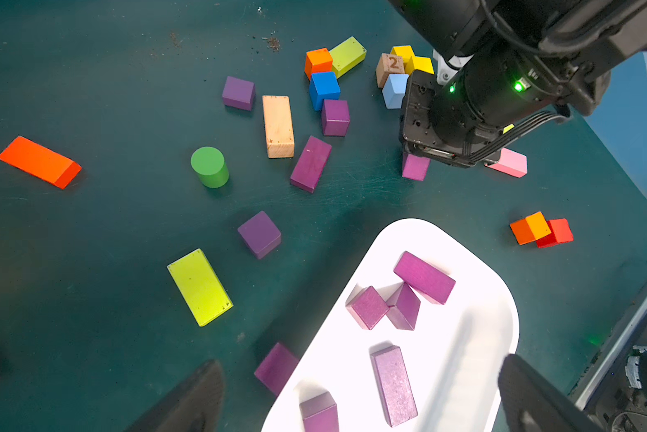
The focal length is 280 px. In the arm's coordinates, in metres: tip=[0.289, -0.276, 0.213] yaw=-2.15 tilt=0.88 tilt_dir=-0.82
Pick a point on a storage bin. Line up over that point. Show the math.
Storage bin: pixel (415, 228)
Where the gripper would land: (312, 339)
Gap right in the picture: about 0.095 m
Gap up in the picture: about 0.092 m
Picture right, in the arm's axes = (cos(yaw), sin(yaw)) = (cos(-2.15), sin(-2.15)) = (-0.547, -0.837)
Picture up, in the arm's axes = (-sin(yaw), cos(yaw)) = (0.837, -0.547)
Move = gap right * picture right + gap up * picture up = 0.095 * (-0.547, -0.837) + 0.092 * (0.837, -0.547) = (0.025, -0.130) m
Goal = tip + move = (0.289, -0.276) + (0.025, -0.130) = (0.314, -0.406) m
Length of the move = sqrt(0.025^2 + (-0.130)^2) = 0.132 m
Lined up already (within 0.02 m)? 0.132 >= 0.02, so no
